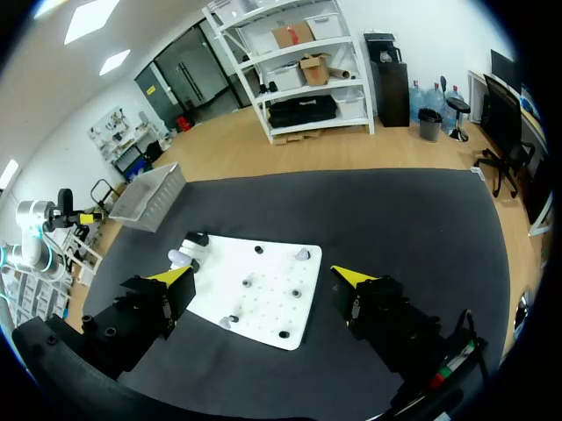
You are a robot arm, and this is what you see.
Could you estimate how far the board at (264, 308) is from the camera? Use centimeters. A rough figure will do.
24 centimeters
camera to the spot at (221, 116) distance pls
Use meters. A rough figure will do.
3.77 meters
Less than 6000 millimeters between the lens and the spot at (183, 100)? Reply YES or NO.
YES
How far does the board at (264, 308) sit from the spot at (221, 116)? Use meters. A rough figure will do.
4.28 meters
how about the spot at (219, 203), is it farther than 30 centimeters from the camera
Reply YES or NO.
YES
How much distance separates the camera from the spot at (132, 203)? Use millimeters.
649 millimeters
